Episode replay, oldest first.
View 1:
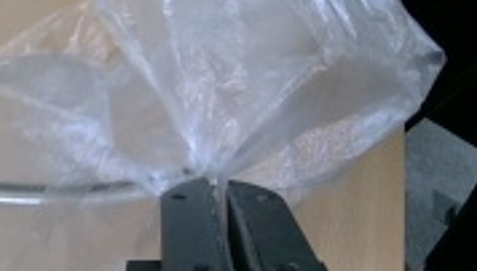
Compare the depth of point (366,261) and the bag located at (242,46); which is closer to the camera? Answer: the bag located at (242,46)
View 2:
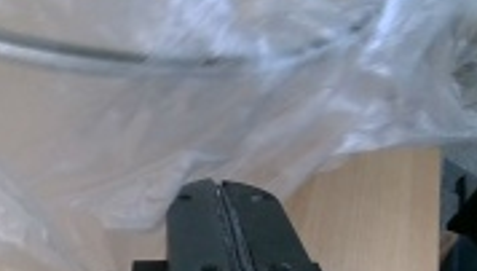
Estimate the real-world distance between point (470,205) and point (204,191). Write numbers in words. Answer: four hundred eighty-six millimetres
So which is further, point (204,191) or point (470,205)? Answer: point (470,205)
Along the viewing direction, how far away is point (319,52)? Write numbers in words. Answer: one hundred eighty-four millimetres
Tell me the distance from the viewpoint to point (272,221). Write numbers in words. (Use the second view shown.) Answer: ninety-seven millimetres
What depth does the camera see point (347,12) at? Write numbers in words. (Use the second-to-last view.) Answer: one hundred eighty-seven millimetres
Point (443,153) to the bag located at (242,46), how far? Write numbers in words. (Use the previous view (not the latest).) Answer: one thousand seven hundred millimetres
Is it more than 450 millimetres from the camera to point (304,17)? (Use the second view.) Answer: nope
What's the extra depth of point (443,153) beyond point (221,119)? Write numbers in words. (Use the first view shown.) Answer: one thousand six hundred five millimetres
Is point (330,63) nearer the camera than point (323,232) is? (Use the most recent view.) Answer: yep
